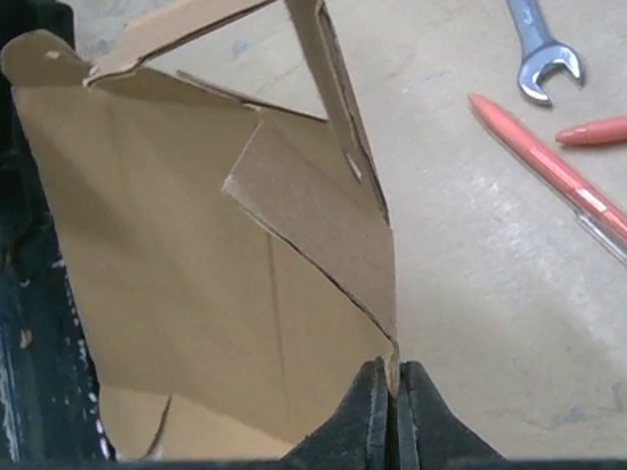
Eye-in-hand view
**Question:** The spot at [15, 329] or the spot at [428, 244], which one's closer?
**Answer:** The spot at [428, 244]

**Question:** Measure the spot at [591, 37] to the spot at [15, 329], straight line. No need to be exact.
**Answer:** 414 millimetres

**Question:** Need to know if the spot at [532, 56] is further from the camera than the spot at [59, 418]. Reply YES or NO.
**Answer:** NO

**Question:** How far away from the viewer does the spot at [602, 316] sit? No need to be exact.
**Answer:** 292 millimetres

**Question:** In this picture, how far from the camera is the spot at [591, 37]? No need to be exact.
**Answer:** 345 millimetres

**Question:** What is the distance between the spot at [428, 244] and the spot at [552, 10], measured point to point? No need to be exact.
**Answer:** 147 millimetres

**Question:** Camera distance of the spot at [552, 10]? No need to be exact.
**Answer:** 364 millimetres

